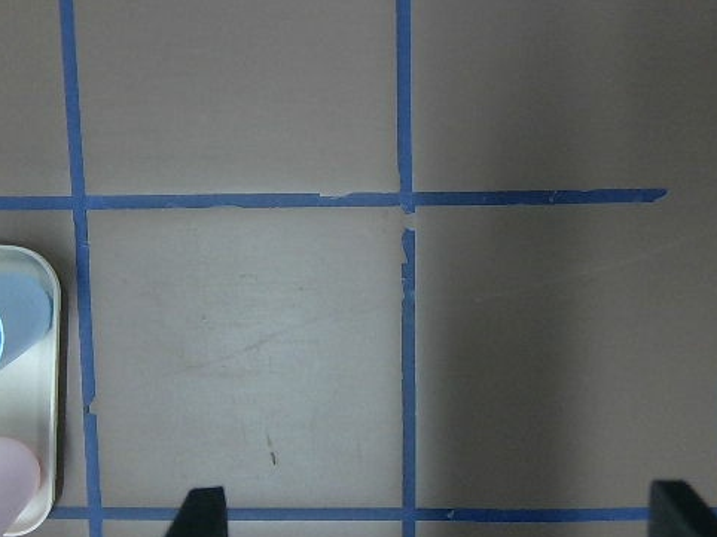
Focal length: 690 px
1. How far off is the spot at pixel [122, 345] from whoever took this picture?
52.6 cm
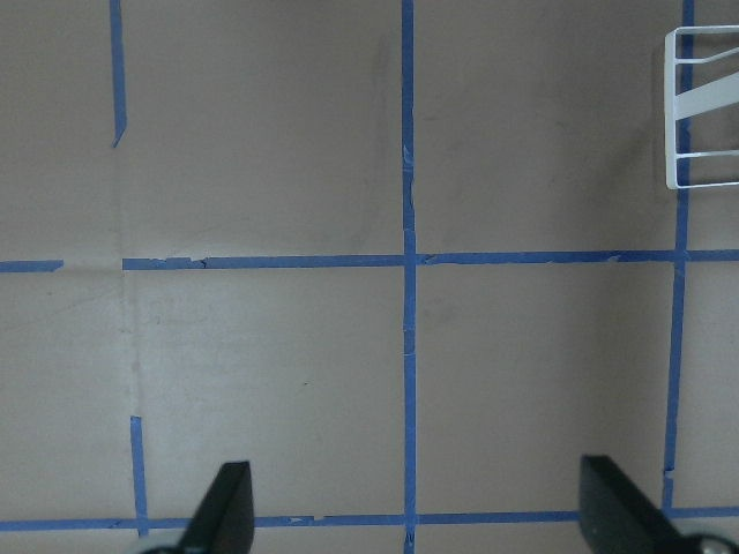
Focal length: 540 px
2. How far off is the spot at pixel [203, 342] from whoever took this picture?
47.6 cm
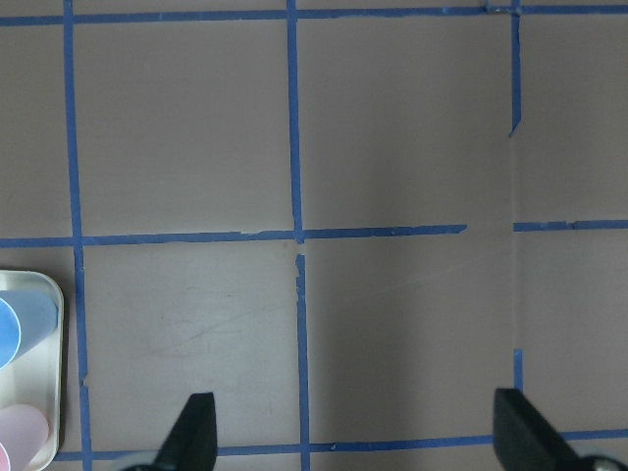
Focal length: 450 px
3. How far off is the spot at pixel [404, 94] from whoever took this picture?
49.8 cm
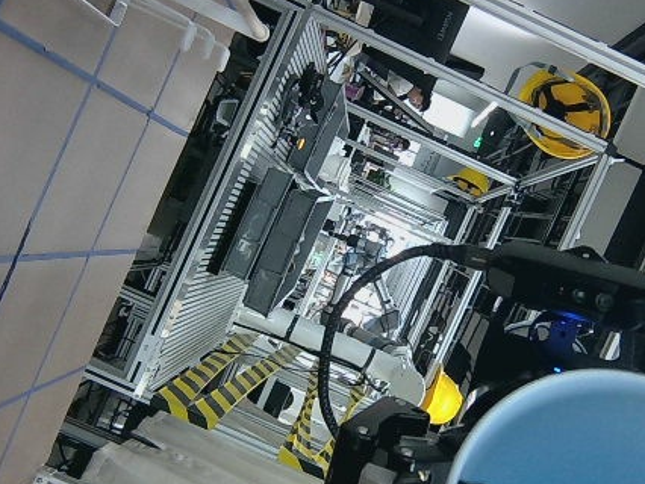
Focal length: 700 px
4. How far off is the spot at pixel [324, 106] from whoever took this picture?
240.0 cm
